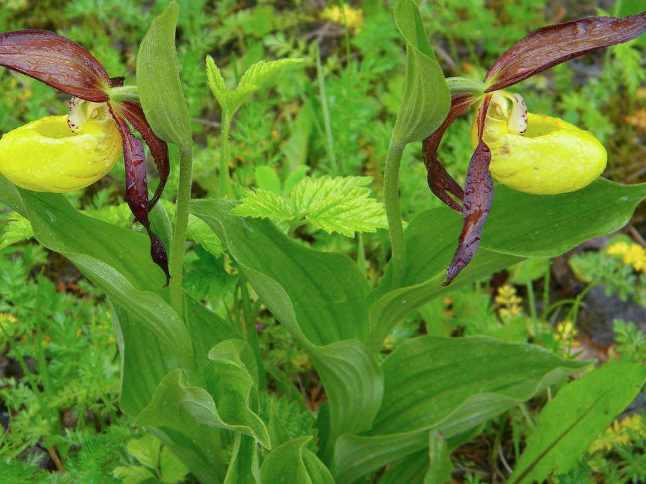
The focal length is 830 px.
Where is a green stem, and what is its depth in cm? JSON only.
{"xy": [179, 227], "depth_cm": 22.0}
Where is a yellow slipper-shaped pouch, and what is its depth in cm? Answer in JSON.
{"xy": [543, 154], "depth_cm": 20.9}
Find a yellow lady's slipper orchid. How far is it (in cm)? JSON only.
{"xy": [519, 130], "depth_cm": 21.7}
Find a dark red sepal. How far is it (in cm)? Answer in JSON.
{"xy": [37, 59], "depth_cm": 19.7}
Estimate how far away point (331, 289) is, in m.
0.242
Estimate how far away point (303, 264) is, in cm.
23.9
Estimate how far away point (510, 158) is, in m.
0.212
